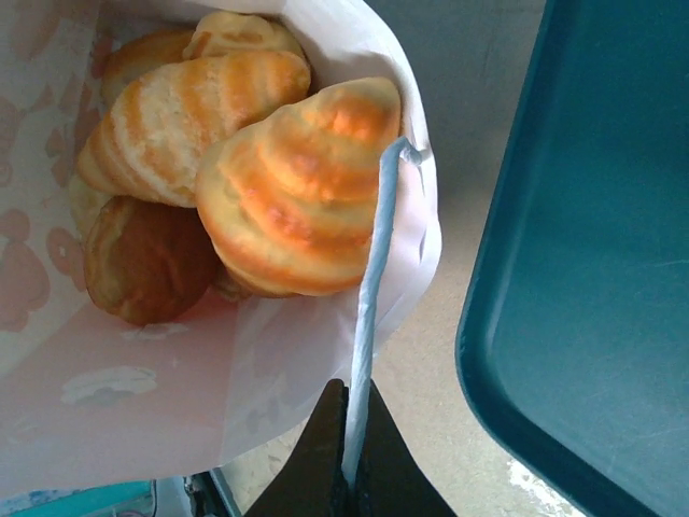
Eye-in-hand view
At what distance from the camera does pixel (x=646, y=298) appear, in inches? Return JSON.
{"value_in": 5.2}

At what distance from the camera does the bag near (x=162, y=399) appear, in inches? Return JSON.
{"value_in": 7.0}

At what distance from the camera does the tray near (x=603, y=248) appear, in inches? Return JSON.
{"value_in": 5.6}

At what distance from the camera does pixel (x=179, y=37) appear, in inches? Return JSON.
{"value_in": 8.2}

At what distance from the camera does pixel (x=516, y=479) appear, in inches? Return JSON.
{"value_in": 6.9}

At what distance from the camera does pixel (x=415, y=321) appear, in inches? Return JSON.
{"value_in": 8.6}

